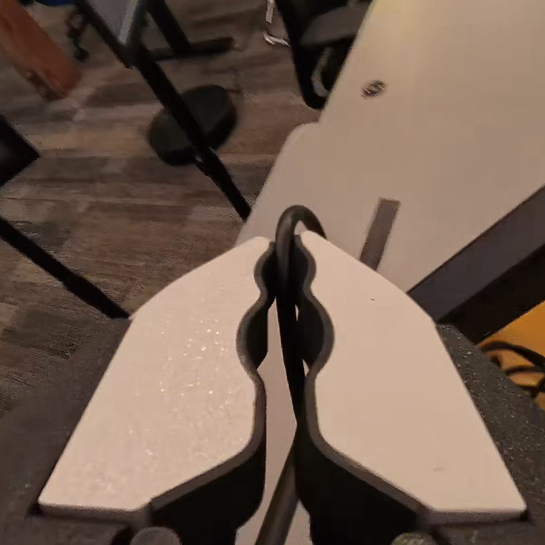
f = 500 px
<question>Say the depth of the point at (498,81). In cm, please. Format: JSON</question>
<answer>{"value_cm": 59.4}</answer>
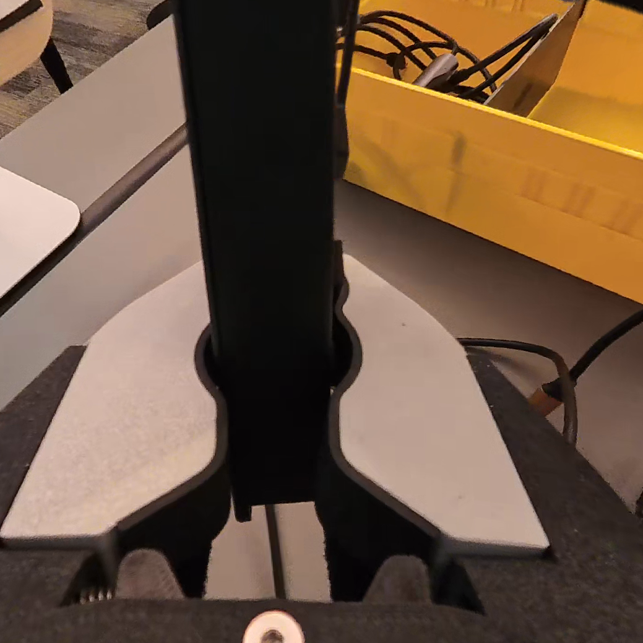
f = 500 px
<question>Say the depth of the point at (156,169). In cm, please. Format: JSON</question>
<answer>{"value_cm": 40.9}</answer>
